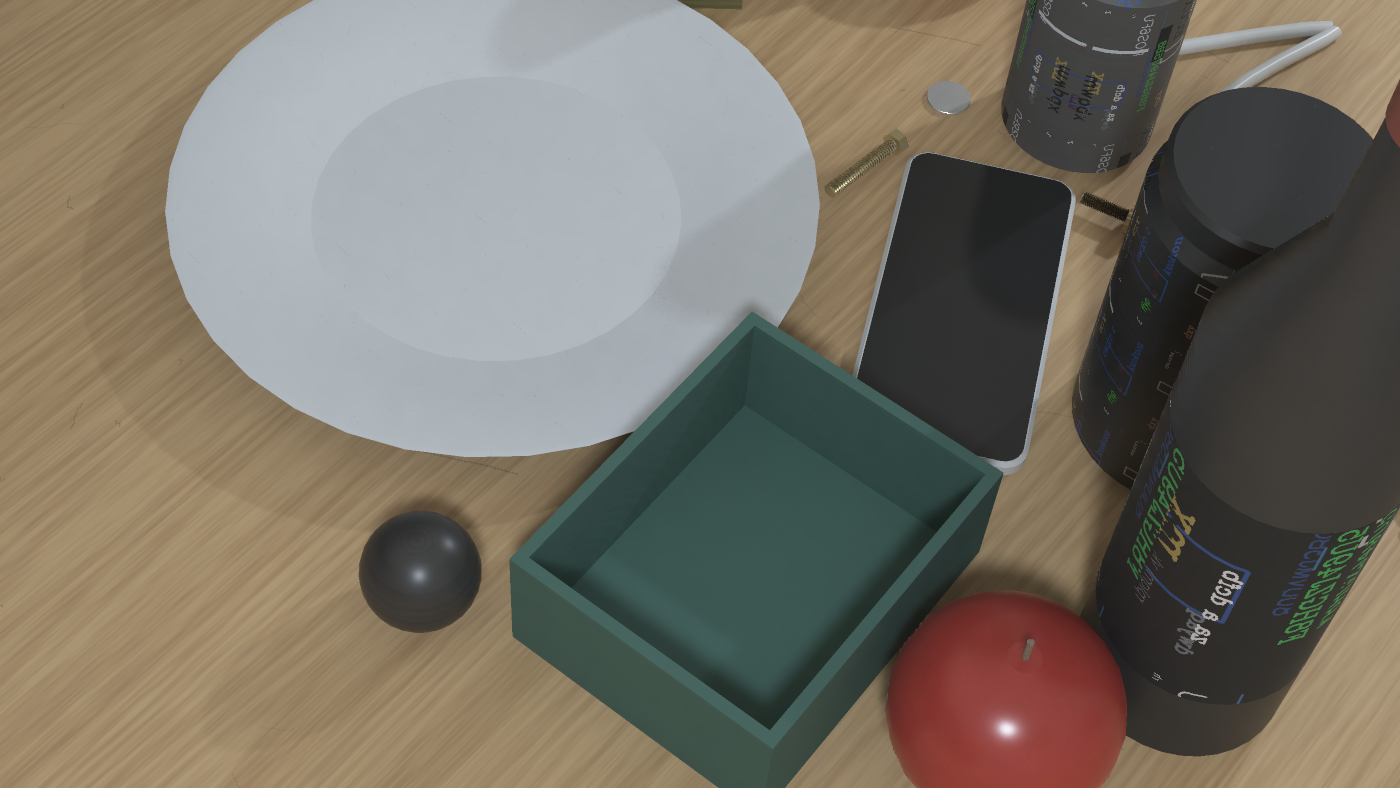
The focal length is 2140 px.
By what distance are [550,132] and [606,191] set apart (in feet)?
0.129

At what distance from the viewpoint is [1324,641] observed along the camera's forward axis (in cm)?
77.6

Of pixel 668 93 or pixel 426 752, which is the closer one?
pixel 426 752

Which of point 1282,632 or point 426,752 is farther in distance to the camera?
point 426,752

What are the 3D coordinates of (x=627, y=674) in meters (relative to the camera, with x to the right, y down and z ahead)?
(-0.024, 0.094, 0.716)

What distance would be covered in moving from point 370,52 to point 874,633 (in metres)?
0.354

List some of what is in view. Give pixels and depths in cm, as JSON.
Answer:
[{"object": "bolt", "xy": [857, 170], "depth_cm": 88.5}, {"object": "ball", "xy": [420, 571], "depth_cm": 72.7}]

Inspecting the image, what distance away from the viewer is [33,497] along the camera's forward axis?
2.566ft

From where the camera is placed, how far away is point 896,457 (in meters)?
0.774

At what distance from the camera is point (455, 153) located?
882 millimetres

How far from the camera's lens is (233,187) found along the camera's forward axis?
2.800 feet

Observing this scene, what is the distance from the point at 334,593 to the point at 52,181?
0.754ft

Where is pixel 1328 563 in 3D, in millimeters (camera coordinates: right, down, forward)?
(188, 51, 640)

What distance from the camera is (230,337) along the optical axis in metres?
0.804

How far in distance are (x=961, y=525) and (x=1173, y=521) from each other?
0.318ft

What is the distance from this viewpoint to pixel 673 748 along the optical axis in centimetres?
73.3

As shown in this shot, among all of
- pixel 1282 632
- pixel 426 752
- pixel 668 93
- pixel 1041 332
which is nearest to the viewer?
pixel 1282 632

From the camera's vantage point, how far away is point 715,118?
2.921ft
